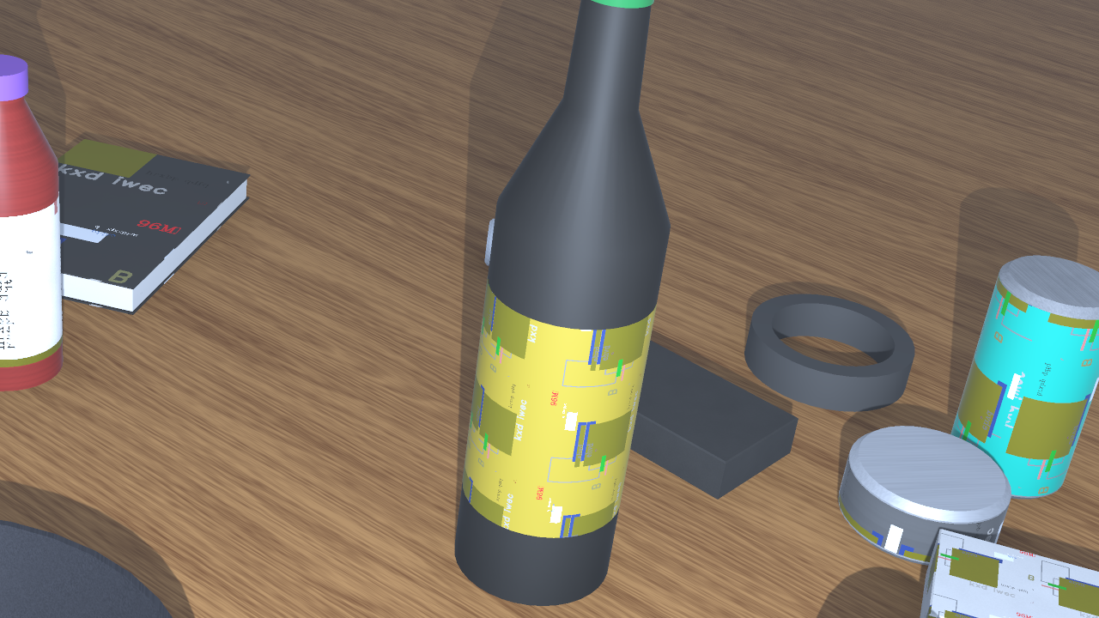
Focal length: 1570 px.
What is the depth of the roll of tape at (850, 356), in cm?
93.2
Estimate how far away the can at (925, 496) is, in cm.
78.5
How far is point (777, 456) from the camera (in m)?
0.867
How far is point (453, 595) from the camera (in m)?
0.736
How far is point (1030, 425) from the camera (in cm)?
84.2
